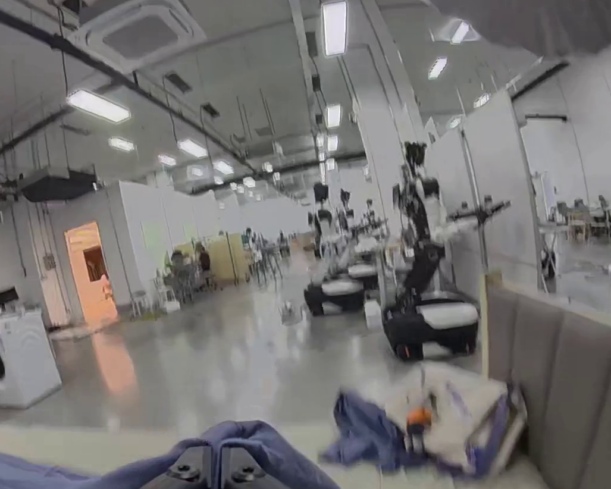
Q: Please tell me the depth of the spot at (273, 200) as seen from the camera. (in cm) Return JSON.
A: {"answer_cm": 765.8}
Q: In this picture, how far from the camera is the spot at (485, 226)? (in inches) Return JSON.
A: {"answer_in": 117.5}
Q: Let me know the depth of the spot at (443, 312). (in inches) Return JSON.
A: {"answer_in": 91.3}
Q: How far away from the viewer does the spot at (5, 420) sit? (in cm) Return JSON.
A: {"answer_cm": 180.0}
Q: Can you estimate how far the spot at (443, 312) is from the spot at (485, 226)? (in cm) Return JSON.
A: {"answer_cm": 116.9}
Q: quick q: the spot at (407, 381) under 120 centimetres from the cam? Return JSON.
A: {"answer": true}
